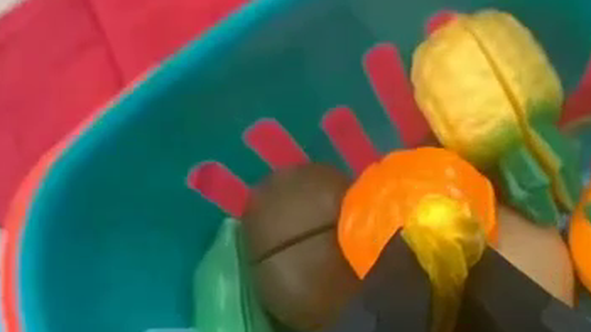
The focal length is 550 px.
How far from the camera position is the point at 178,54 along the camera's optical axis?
0.176m

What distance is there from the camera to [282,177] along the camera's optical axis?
21.1 cm

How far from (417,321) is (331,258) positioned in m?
0.125

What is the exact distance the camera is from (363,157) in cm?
23.0

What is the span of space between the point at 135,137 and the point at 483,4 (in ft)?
0.422

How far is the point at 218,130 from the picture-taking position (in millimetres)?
199

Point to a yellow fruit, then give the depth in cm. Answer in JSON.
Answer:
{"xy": [483, 80], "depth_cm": 17.4}

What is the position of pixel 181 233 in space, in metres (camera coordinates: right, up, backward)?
(-0.042, -0.026, -0.221)

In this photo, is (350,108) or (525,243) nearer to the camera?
(525,243)

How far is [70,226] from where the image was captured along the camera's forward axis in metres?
0.187

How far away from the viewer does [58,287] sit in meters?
0.182

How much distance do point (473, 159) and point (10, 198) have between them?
0.791ft

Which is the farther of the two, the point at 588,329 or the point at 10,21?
the point at 10,21

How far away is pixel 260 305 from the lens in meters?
0.214

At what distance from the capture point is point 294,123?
21.3 cm

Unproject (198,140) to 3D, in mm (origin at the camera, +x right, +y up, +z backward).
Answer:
(-33, 9, -199)

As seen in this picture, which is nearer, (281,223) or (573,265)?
(573,265)

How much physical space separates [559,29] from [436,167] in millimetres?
79
